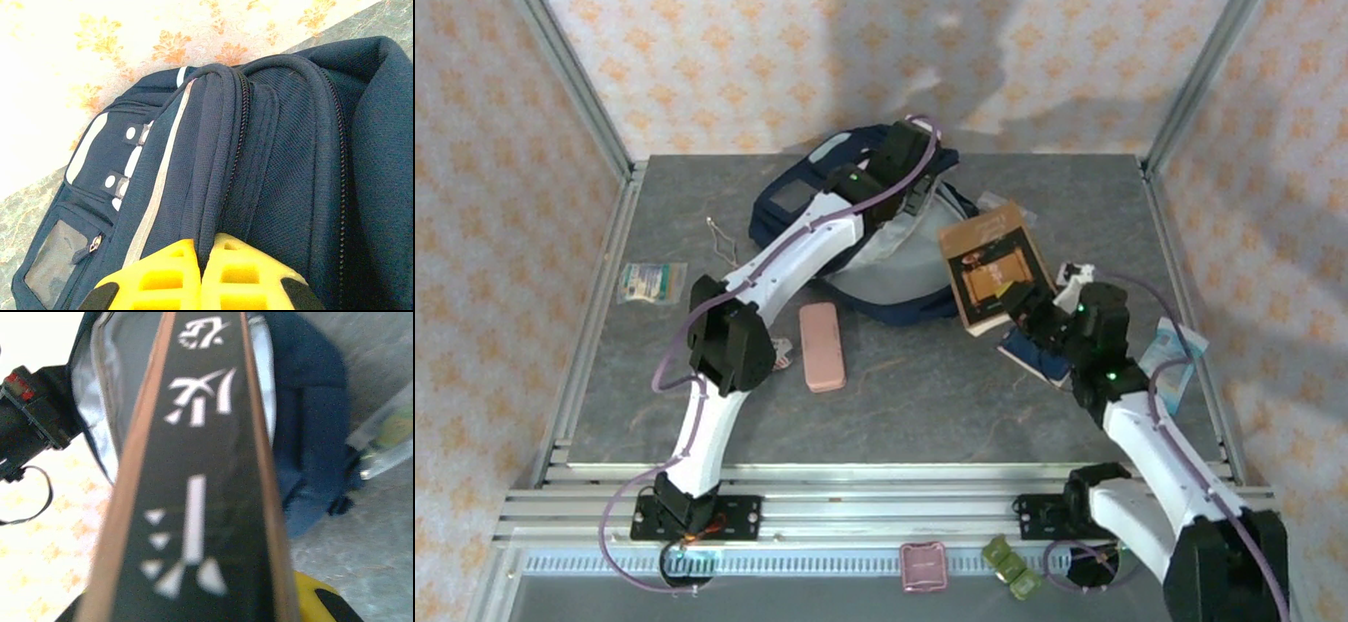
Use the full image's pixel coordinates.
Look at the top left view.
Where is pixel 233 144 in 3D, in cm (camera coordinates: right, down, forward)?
(1.1, -0.4, 9.5)

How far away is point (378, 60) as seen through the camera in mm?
101

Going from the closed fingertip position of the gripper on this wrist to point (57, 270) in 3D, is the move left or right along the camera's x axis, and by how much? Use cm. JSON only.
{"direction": "left", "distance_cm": 17.1}

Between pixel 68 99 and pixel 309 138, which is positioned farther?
pixel 68 99

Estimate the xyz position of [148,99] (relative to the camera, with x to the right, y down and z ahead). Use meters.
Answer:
(-0.068, -0.070, 0.318)

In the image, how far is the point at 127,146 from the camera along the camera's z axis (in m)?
0.301

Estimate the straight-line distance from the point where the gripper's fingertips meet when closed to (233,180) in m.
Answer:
0.028

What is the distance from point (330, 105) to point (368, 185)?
0.031 m

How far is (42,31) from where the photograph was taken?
0.274 m

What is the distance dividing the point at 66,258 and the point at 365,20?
1.744ft

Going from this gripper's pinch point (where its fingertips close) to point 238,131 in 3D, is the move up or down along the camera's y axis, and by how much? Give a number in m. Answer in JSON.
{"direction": "up", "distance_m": 0.044}

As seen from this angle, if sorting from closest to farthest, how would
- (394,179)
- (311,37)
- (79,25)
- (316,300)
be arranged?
(316,300) → (394,179) → (79,25) → (311,37)

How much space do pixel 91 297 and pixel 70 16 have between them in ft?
1.004

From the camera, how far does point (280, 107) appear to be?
0.352ft

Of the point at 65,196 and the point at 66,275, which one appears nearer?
the point at 66,275

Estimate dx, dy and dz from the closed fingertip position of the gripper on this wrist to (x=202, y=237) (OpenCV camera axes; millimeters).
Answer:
(-1, -8, -12)

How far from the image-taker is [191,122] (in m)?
0.124

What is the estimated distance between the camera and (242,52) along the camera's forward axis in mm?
390

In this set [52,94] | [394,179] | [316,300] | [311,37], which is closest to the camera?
[316,300]

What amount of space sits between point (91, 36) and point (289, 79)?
0.273 m

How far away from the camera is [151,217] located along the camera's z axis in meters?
0.127

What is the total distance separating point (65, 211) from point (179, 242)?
0.296 m

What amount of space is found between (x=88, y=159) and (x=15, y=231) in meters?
0.222

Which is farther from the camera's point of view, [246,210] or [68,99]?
[68,99]

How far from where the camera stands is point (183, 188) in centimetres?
11.7

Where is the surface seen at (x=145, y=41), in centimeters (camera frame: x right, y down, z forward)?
(-7.4, -14.7, 32.4)

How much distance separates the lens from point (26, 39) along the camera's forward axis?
0.275 m
